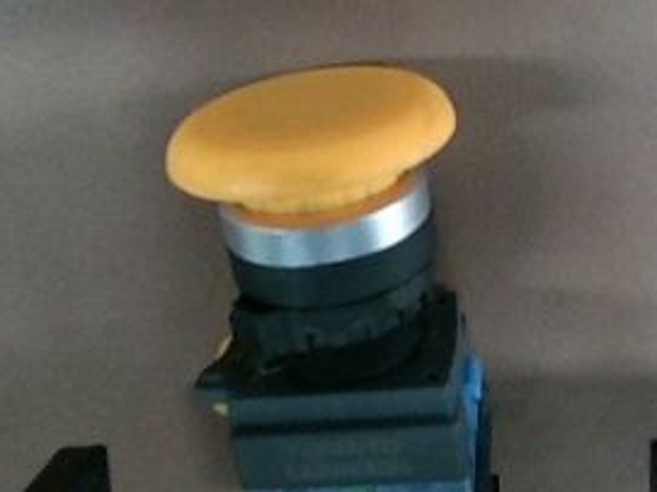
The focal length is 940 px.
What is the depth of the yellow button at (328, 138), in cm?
12.4
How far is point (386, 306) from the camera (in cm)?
12.9
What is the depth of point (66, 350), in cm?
16.2
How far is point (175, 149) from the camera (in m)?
0.125
